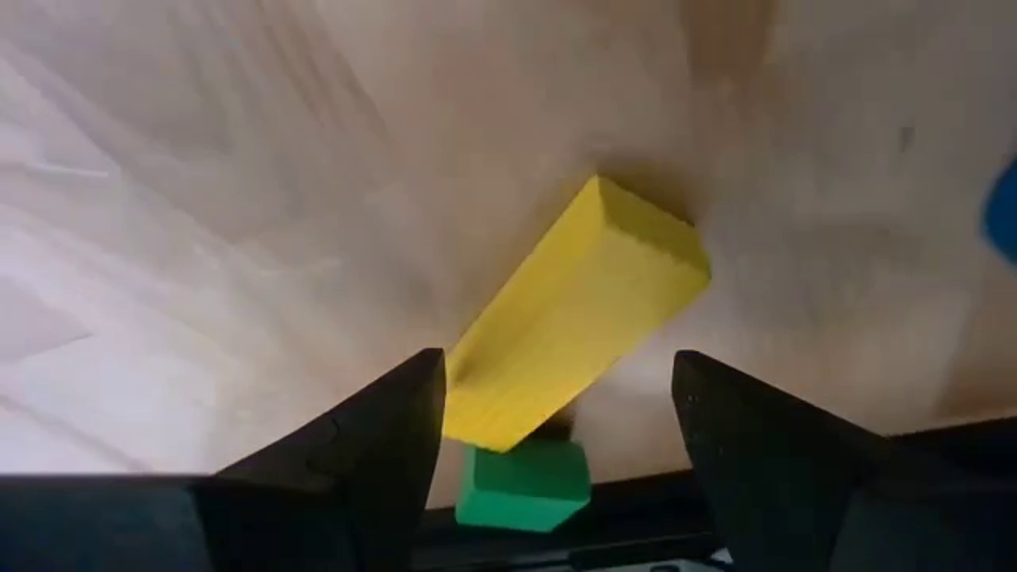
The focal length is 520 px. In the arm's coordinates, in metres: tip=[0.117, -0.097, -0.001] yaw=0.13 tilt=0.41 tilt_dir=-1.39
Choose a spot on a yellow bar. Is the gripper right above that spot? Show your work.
Yellow bar: pixel (576, 310)
Where the gripper would land: (560, 380)
Error right in the image ≈ 0.001 m
Error up in the image ≈ 0.024 m
Image right, in the arm's axes = (cos(yaw), sin(yaw)) = (cos(0.13), sin(0.13)) = (0.992, 0.130)
Image up, in the arm's axes = (-sin(yaw), cos(yaw)) = (-0.130, 0.992)
Move = error right · image right + error up · image up = 0.001 · (0.992, 0.130) + 0.024 · (-0.130, 0.992) = (-0.002, 0.024) m
Goal = tip + move = (0.117, -0.097) + (-0.002, 0.024) = (0.115, -0.073) m
Length of the move = √((-0.002)² + 0.024²) = 0.024 m
Lined up (within 0.02 m)? 0.024 ≥ 0.02, so no
